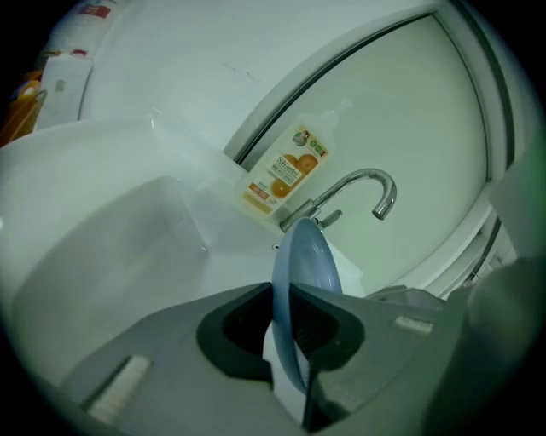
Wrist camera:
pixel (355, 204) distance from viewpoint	18.7 inches.
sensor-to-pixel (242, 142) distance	14.9 inches.
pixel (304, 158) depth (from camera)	8.5 inches.
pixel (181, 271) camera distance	8.5 inches.
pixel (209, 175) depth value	10.3 inches.
